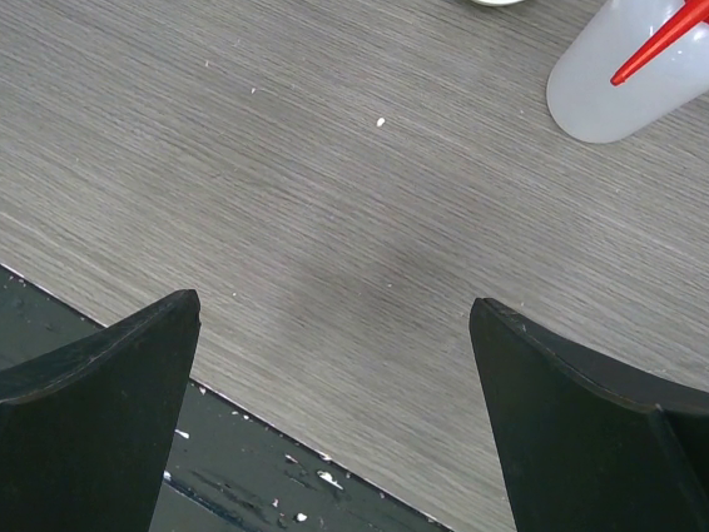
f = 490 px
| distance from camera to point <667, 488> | 6 centimeters |
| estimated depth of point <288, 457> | 29 centimeters |
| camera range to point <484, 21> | 29 centimeters |
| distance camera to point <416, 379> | 29 centimeters |
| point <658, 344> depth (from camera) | 28 centimeters |
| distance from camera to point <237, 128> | 30 centimeters |
